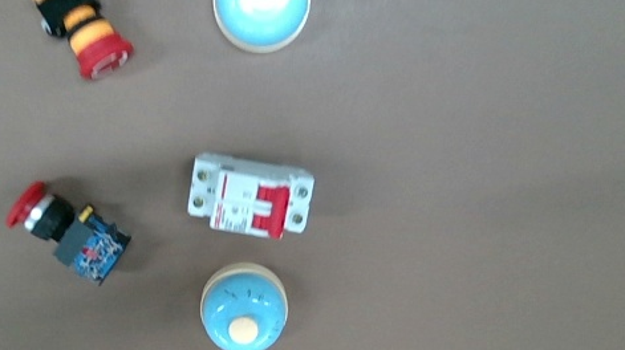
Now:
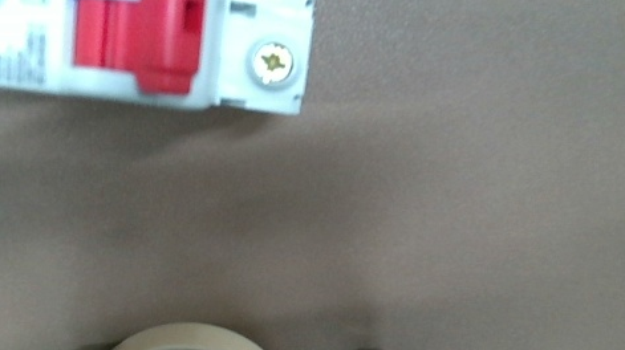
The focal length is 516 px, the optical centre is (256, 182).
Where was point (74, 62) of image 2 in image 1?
[252, 227]
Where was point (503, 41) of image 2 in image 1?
[378, 196]
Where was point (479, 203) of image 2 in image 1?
[369, 254]
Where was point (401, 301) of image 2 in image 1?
[338, 289]
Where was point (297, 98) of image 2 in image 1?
[303, 227]
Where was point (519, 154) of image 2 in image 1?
[384, 236]
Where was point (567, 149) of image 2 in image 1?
[402, 235]
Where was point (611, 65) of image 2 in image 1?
[418, 206]
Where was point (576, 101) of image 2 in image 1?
[405, 218]
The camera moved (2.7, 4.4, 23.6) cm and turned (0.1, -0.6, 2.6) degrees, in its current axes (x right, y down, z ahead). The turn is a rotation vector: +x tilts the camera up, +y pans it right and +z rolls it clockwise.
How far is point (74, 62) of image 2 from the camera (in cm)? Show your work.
In image 1: (252, 227)
Lens distortion: small
With the camera's turn undone = (252, 227) rotated by (-0.1, 0.6, -2.6) degrees = (259, 228)
Disparity in x = 259 - 74 = 185 px
Pixels from centre = 259 - 256 = 3 px
Depth = (focal length * move right - pixels from centre * move ahead) / disparity = (516 * 2.7 - 3 * 23.6) / 185 = (1393.2 - 70.8) / 185 = 1322.4 / 185 = 7.1 cm
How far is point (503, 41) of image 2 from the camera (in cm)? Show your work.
In image 1: (378, 196)
Lens distortion: small
With the camera's turn undone = (378, 196) rotated by (-0.1, 0.6, -2.6) degrees = (384, 191)
Disparity in y = 191 - 41 = 150 px
Pixels from centre = 191 - 182 = 9 px
Depth = (focal length * move down - pixels from centre * move ahead) / disparity = (516 * 4.4 - 9 * 23.6) / 150 = (2270.4 - 212.4) / 150 = 2058 / 150 = 13.7 cm
